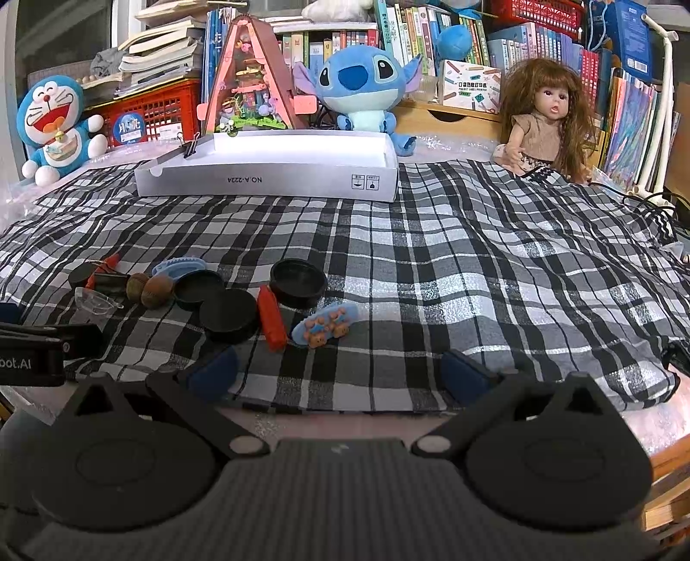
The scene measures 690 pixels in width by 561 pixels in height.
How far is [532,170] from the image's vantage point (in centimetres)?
44.0

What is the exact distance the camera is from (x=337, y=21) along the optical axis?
491 millimetres

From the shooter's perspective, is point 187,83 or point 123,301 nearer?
point 123,301

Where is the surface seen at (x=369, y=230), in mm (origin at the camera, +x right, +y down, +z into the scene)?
(23, -36, 262)

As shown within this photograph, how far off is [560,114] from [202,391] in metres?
0.604

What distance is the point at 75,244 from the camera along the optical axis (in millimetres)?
239

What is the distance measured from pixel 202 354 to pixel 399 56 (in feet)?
2.114

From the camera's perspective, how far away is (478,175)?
0.386 meters

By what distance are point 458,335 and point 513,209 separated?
23.1 centimetres

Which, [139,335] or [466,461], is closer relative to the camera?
[466,461]

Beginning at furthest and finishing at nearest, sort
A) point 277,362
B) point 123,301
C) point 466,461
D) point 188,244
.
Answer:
1. point 188,244
2. point 123,301
3. point 277,362
4. point 466,461

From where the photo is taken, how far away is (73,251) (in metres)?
0.227

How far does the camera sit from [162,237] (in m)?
0.249

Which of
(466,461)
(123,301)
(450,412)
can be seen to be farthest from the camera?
(123,301)

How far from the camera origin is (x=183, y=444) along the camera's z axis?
5.1 centimetres

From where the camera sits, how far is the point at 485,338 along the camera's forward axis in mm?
160

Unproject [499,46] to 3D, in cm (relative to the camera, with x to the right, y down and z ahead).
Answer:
(31.7, -45.9, 46.6)

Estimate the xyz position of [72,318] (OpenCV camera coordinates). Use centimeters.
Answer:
(-18.4, 2.9, 16.1)

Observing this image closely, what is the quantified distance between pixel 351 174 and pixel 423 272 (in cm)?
13.0

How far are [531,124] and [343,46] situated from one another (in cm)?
38.2

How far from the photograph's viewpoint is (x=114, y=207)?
0.962 ft

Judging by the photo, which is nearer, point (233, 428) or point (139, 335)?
point (233, 428)

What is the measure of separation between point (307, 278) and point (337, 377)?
0.068m
